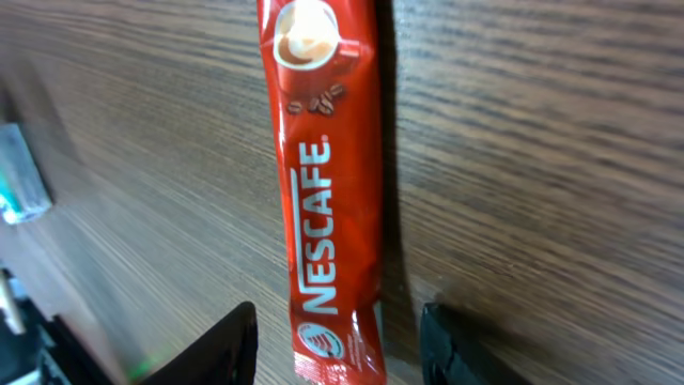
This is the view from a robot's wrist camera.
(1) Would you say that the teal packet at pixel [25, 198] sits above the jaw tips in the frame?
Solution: Yes.
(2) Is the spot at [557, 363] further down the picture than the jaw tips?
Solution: Yes.
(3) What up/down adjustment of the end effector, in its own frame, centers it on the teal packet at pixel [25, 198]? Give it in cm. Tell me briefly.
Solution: It's 4.6 centimetres down.
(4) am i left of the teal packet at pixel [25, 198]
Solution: No
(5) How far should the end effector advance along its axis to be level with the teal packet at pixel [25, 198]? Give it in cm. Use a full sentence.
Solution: Along the gripper's pointing direction, the teal packet at pixel [25, 198] lies ahead of the fingertips by 17.1 centimetres.
